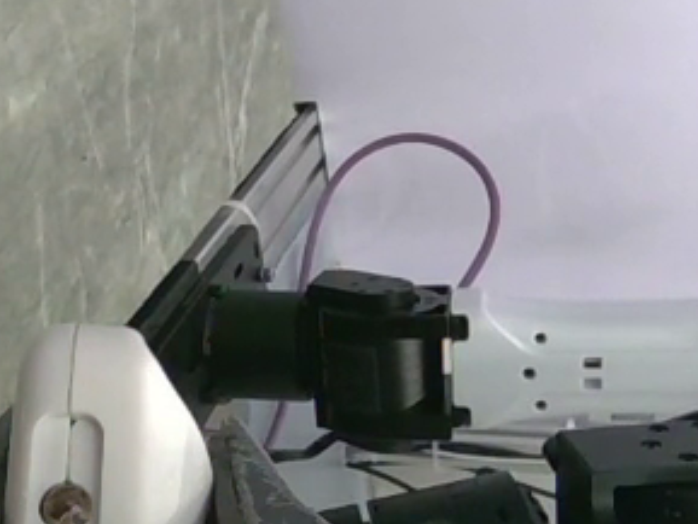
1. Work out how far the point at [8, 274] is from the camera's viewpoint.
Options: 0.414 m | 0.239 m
0.414 m
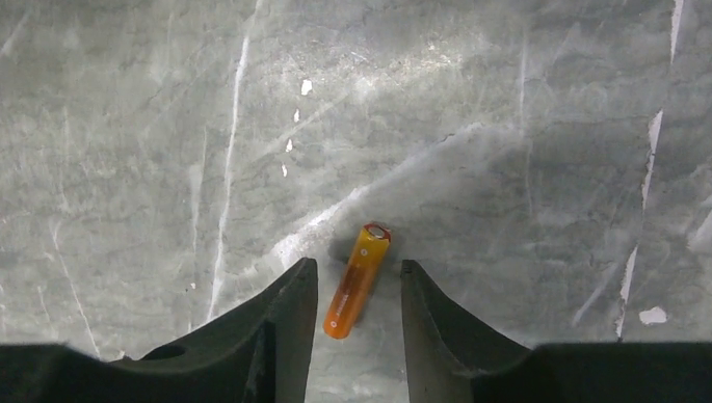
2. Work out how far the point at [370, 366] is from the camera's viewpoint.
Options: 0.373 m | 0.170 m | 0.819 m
0.170 m
